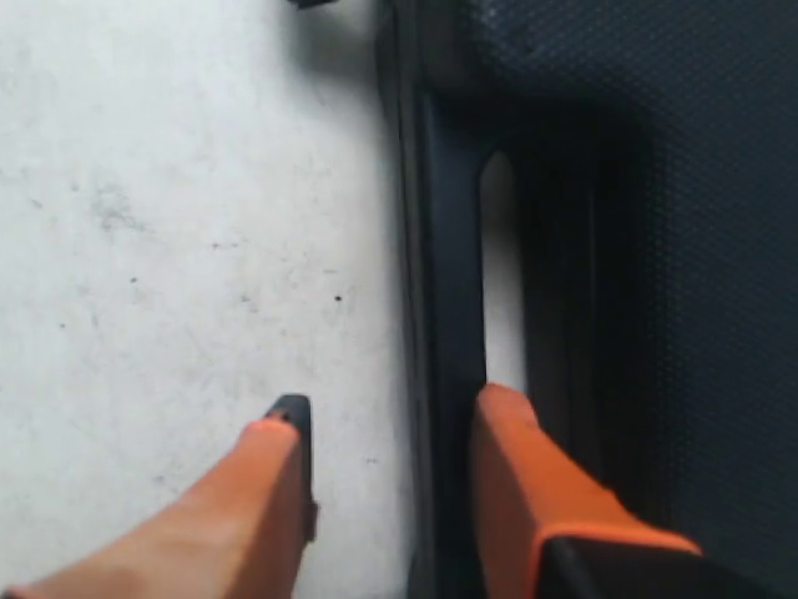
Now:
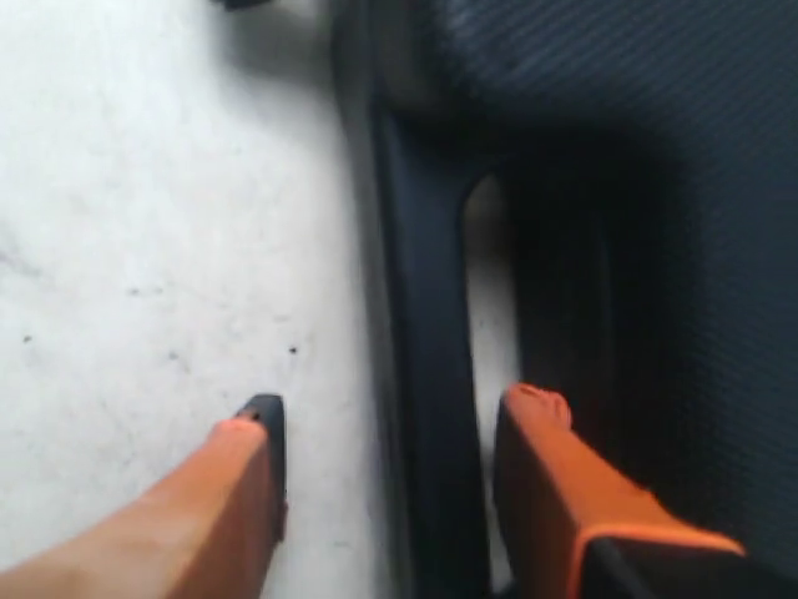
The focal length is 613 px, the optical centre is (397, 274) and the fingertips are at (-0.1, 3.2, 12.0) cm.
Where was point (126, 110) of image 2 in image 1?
[214, 96]
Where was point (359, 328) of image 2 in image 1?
[391, 284]
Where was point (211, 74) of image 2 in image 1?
[280, 67]
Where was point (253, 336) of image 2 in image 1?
[307, 285]
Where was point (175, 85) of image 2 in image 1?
[252, 76]
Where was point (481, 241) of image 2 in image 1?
[495, 211]
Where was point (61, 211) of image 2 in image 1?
[161, 178]
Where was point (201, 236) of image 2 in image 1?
[268, 201]
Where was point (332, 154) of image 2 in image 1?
[374, 136]
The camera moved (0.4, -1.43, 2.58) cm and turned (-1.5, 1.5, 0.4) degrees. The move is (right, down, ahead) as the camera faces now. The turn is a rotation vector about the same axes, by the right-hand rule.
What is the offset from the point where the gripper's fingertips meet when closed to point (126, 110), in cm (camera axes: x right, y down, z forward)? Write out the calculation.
Match in image 1: (214, 96)
Lens distortion: small
Corrected for the turn = (214, 96) rotated by (1.5, -1.5, -0.4) degrees = (194, 78)
Parallax in x = 194 - 126 = 68 px
Pixels from centre = 194 - 397 = -203 px
Depth = (focal length * move right - pixels from centre * move ahead) / parallax = (613 * 0.4 - (-203) * 2.58) / 68 = (245.2 - (-523.74)) / 68 = 768.94 / 68 = 11.3 cm
Right of the camera = (x - centre x) * depth / focal length = (126 - 397) * 11.3 / 613 = -5.0 cm
Down from the camera = (y - centre y) * depth / focal length = (110 - 274) * 11.3 / 613 = -3.0 cm
From the fingertips = (right, down, depth) - fingertips = (-5.0, -3.0, 11.3) - (-0.1, 3.2, 12.0) = (-4.9, -6.2, -0.7) cm
Between the fingers? no
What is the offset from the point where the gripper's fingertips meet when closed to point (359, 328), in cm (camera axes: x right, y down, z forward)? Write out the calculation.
Match in image 1: (391, 284)
Lens distortion: small
Corrected for the turn = (391, 284) rotated by (1.5, -1.5, -0.4) degrees = (375, 268)
Parallax in y = 268 - 328 = -60 px
Pixels from centre = 268 - 274 = -6 px
Depth = (focal length * move down - pixels from centre * move ahead) / parallax = (613 * (-1.43) - (-6) * 2.58) / (-60) = (-876.59 - (-15.48)) / (-60) = -861.11 / (-60) = 14.4 cm
Right of the camera = (x - centre x) * depth / focal length = (359 - 397) * 14.4 / 613 = -0.9 cm
Down from the camera = (y - centre y) * depth / focal length = (328 - 274) * 14.4 / 613 = 1.3 cm
From the fingertips = (right, down, depth) - fingertips = (-0.9, 1.3, 14.4) - (-0.1, 3.2, 12.0) = (-0.8, -1.9, 2.4) cm
Between the fingers? no
